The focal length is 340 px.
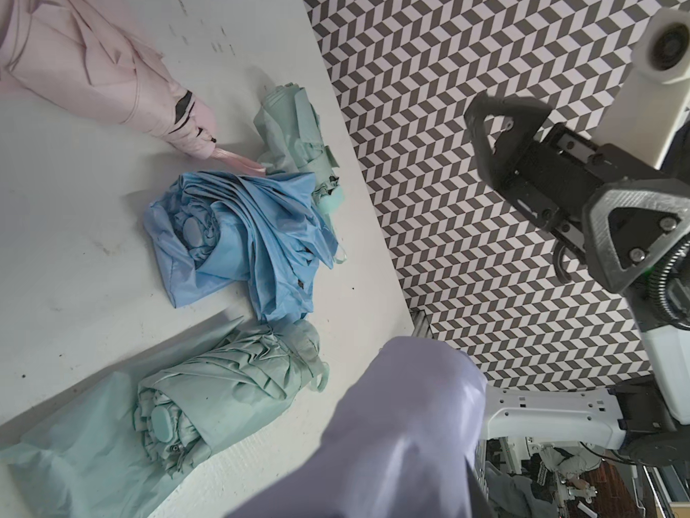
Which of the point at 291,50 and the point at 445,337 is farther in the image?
the point at 445,337

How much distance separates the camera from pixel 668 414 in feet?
1.251

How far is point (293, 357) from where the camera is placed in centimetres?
33.7

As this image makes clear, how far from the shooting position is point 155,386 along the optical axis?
246mm

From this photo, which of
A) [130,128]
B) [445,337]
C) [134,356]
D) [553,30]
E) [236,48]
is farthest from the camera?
[445,337]

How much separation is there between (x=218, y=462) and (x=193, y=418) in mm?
86

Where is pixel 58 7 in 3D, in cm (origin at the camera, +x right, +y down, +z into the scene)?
(-17.1, -14.2, 23.6)

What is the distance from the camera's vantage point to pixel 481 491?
0.232 feet

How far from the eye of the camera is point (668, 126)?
0.183 m

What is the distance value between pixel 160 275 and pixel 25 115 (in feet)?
0.411

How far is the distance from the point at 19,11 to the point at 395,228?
25.55 inches

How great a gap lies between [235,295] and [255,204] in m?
0.097

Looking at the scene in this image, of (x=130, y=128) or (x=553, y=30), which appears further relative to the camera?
(x=553, y=30)

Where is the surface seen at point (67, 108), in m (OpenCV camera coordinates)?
(-0.193, -0.099, 0.272)

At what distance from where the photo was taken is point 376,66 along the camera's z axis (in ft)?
2.296

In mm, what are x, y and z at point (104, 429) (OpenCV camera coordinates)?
(-148, 100, 232)

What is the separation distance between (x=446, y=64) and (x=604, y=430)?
2.061 ft

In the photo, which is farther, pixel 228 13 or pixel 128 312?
pixel 228 13

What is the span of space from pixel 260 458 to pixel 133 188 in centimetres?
25.4

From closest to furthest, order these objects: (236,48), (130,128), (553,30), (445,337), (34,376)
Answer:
(34,376), (130,128), (236,48), (553,30), (445,337)

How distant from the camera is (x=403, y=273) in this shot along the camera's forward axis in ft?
2.692

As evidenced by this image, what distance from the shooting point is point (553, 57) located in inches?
22.55

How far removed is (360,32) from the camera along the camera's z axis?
0.690 meters
